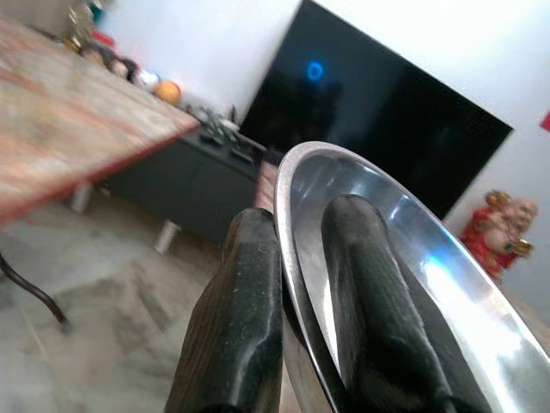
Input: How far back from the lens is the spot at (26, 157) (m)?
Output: Around 0.397 metres.
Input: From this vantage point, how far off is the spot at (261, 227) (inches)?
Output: Around 3.4 inches.
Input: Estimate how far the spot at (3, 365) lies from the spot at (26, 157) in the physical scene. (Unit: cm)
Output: Around 75.8 centimetres.
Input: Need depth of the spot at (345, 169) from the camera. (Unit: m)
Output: Around 0.180 metres.
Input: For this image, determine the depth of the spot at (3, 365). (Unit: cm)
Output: Around 86.4 centimetres.
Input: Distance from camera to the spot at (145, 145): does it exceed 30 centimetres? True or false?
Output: True.
